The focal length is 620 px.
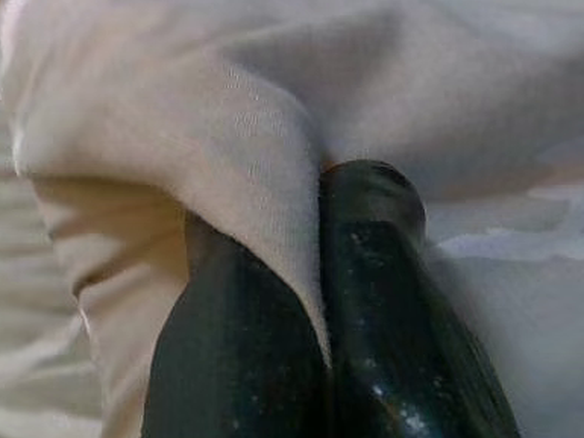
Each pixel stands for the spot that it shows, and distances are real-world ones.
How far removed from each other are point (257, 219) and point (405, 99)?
5.2cm

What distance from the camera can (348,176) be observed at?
7.5 centimetres

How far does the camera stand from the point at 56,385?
323 millimetres

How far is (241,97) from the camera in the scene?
8.5 centimetres

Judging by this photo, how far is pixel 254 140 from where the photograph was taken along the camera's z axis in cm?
7.9

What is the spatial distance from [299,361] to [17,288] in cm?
32.2

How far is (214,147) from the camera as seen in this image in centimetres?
7.9

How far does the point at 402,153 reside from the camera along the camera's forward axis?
0.106m

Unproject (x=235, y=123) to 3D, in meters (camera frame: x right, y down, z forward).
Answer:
(-0.008, -0.013, 0.081)

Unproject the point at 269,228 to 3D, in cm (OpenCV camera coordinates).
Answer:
(-0.3, 0.1, 6.8)

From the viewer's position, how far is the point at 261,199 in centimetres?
7.2

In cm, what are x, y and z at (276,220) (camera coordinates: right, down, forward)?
(-0.2, 0.0, 6.9)

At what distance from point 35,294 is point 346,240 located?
1.027 feet

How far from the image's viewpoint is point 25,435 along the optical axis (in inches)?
12.35

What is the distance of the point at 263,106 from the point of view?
0.274 feet
